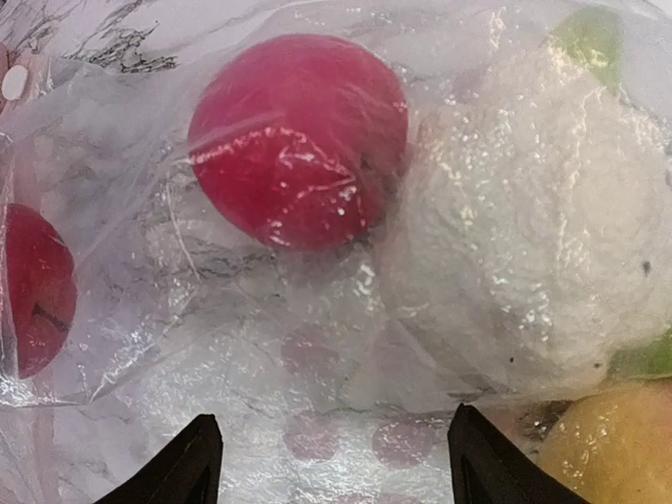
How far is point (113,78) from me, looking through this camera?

Approximately 21.3 cm.

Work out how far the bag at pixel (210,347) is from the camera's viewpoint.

Approximately 16.4 cm.

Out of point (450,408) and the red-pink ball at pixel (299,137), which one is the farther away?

Point (450,408).

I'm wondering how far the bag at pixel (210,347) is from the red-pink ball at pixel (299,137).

Approximately 11.6 cm.

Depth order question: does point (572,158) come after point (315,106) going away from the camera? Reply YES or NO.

NO.

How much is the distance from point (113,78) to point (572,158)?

Approximately 27.8 cm.

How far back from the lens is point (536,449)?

Approximately 12.3 cm.

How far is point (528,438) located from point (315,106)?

Approximately 15.3 cm.

